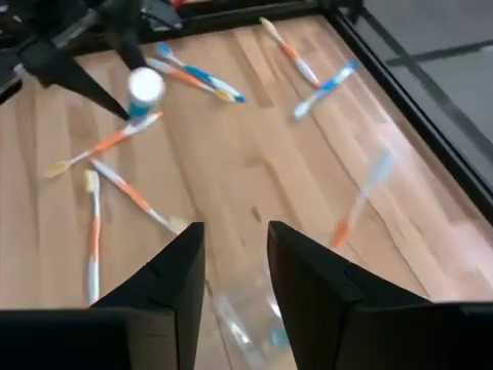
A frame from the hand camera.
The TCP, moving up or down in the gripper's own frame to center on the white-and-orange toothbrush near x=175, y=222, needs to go 5.1 in down.
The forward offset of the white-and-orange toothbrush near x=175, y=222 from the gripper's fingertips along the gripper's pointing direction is 10.4 in.
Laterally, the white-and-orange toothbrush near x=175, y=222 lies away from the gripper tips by 2.1 in to the left.
